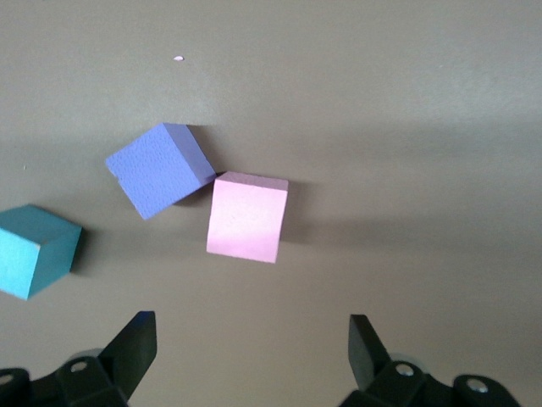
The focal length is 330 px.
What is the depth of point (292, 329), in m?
0.360
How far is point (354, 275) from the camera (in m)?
0.340
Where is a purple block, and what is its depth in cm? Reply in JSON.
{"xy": [161, 170], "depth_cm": 26.5}
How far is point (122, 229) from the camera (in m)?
0.344
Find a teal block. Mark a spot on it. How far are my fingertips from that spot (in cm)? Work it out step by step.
Where the fingertips would meet: at (253, 331), depth ≈ 16.4 cm
Teal block: at (34, 250), depth ≈ 29.2 cm
Forward = object depth - fingertip depth = 29.2 - 16.4 = 12.8 cm
Right of the fingertips ≈ -20.4 cm
Down from the fingertips ≈ -2.3 cm
Straight-line distance = √(forward² + right² + down²) = √(12.8² + (-20.4)² + (-2.3)²) = 24.2 cm
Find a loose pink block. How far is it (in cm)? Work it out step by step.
Location: (246, 217)
Opposite edges: (211, 211), (282, 222)
Apparent size = √((282 - 211)² + (222 - 211)²) = 72 px
Physical size ≈ 5.9 cm
Depth = focal length · physical size / apparent size = 330 · 5.9 / 72 = 27.0 cm
